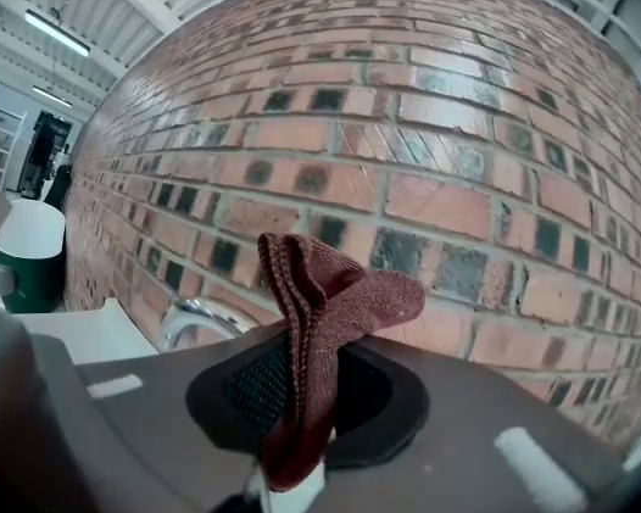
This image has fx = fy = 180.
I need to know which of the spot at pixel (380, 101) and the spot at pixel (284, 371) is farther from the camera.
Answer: The spot at pixel (380, 101).
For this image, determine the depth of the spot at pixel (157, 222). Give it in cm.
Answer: 27.0 cm.
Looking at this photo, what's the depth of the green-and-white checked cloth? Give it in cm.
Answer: I can't tell, because I don't see any green-and-white checked cloth.
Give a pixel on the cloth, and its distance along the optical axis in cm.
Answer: (322, 317), 9.1 cm
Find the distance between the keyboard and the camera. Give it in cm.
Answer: This photo doesn't show any keyboard.
